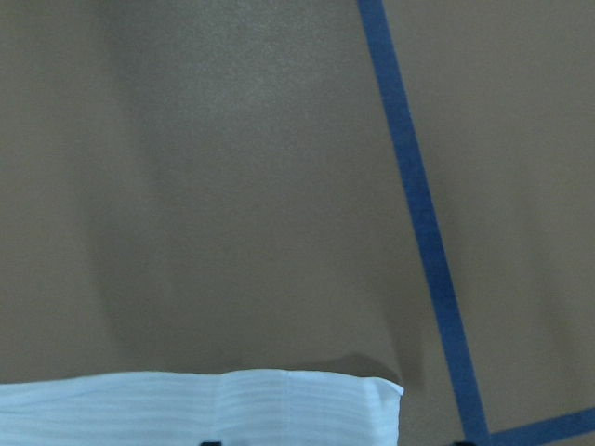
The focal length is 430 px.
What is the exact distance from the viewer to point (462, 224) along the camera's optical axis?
17.9 centimetres

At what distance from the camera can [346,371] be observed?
18.0cm

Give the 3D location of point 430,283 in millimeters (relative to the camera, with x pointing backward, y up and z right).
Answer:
(-179, -26, 55)

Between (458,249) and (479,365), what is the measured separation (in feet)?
0.16

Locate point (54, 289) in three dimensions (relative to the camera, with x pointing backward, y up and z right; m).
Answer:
(-0.181, -0.029, -0.103)

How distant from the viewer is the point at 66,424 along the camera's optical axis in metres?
0.18

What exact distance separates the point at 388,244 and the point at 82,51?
0.15 metres

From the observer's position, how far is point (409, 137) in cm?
17.8

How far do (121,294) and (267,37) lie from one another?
4.87 inches

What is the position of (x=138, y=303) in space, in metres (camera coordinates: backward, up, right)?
(-0.180, -0.034, -0.067)

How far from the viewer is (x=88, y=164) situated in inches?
7.10

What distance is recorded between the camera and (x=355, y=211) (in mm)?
179

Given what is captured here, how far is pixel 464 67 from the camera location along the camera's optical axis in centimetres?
17.9

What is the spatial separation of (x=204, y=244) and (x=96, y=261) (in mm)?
46

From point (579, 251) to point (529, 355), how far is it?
4.8cm

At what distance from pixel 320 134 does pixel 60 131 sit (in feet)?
0.36

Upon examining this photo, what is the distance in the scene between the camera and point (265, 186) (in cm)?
18.0

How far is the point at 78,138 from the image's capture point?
0.18 metres
